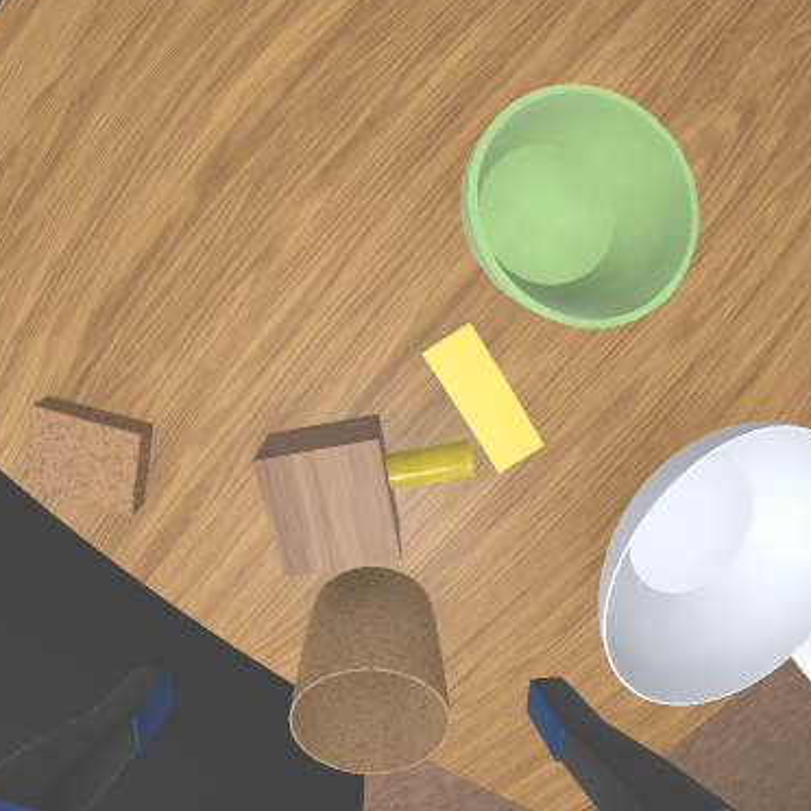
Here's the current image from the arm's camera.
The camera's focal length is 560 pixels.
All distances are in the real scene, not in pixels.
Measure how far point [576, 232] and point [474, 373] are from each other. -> 4 inches
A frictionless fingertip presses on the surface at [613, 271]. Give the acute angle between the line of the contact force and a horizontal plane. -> 19°
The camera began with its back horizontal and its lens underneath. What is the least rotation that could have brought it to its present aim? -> 15°
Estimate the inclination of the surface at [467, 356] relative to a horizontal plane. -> 0°
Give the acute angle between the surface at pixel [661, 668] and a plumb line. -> 26°
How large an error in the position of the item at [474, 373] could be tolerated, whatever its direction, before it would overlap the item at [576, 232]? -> 1 inch
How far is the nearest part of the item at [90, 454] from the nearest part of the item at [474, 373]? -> 7 inches
